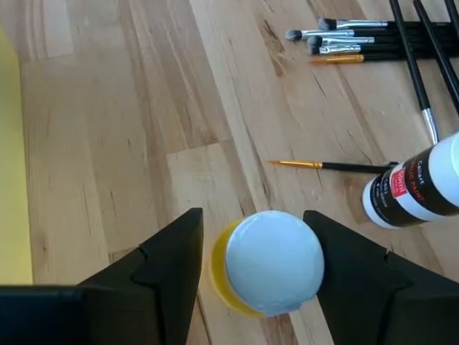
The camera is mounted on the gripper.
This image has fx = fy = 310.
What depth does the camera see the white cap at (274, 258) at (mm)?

approximately 82 mm

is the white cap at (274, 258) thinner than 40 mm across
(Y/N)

Y

